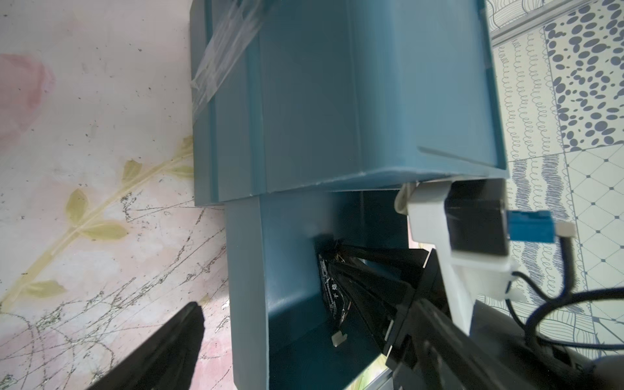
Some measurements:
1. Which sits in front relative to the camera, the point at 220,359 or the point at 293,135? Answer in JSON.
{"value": "point at 293,135"}
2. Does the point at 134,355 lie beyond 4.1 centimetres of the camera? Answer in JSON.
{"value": true}
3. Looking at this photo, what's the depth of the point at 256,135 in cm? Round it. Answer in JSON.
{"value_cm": 12}
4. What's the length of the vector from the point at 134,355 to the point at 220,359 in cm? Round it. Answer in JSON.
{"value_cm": 21}
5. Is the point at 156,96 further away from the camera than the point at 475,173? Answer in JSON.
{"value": true}
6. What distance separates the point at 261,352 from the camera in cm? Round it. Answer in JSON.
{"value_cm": 13}
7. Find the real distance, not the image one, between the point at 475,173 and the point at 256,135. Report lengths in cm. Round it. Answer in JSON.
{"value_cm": 12}
